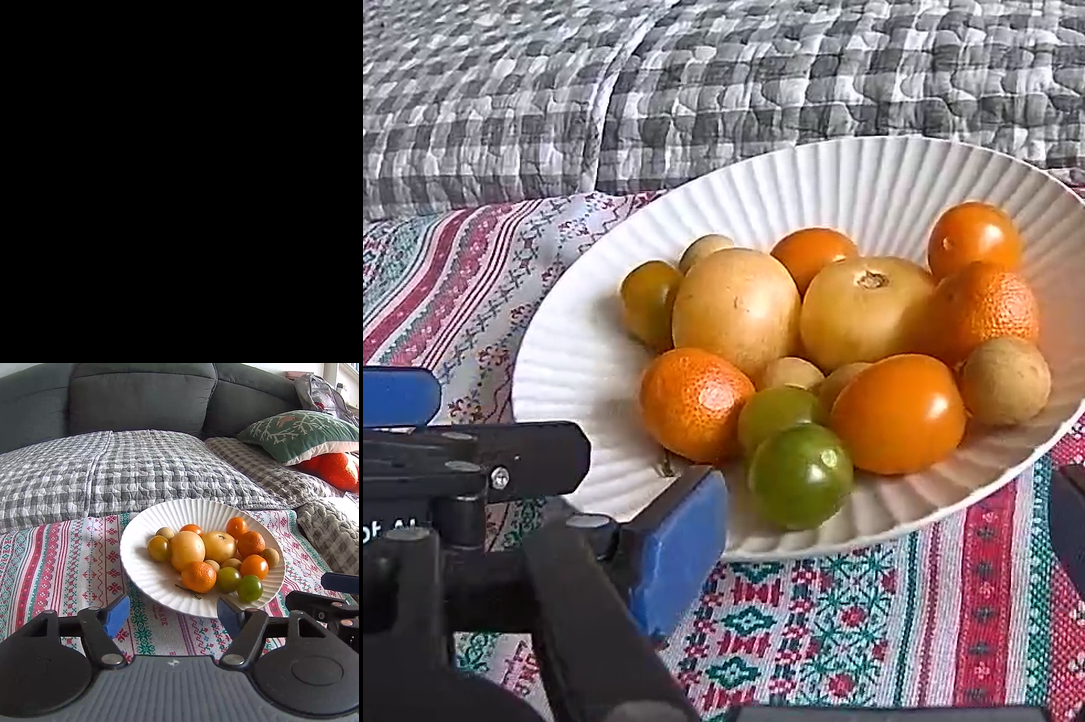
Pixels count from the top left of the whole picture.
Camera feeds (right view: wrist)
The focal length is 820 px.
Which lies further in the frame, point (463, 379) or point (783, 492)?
point (463, 379)

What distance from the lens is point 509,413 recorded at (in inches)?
12.93

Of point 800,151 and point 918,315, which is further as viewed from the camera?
point 800,151

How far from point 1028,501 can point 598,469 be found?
0.13 m

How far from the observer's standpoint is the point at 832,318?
26.8cm

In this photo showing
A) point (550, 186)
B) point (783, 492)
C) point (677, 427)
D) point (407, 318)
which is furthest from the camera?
point (550, 186)

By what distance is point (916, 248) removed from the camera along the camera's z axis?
315mm

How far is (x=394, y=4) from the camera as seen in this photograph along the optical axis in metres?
0.92

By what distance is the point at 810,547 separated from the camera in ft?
0.65

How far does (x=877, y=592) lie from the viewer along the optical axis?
22.6 cm

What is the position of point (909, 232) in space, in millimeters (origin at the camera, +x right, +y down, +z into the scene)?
(74, -51, 319)

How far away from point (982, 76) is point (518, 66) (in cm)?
28.9

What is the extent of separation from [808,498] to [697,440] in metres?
0.05

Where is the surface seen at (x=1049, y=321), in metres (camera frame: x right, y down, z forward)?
(0.104, -0.012, 0.248)

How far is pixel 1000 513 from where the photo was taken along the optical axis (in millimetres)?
226

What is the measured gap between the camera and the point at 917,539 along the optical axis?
0.23 m

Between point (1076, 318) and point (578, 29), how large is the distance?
1.272 feet
